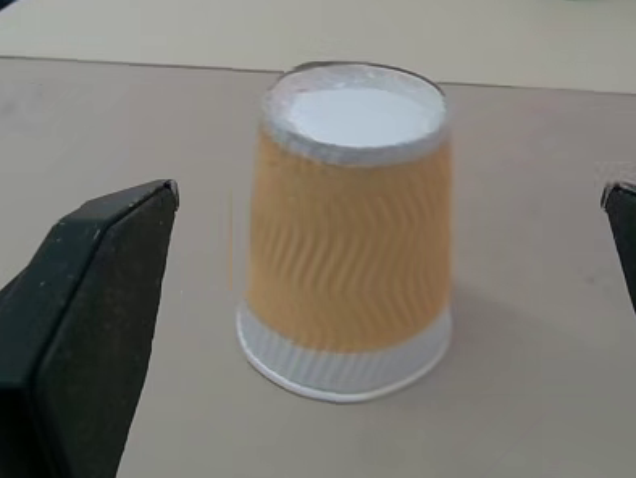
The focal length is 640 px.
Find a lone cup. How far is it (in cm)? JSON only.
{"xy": [351, 234], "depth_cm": 16.8}
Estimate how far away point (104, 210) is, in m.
0.082
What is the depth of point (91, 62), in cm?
39.7
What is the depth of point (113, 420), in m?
0.075
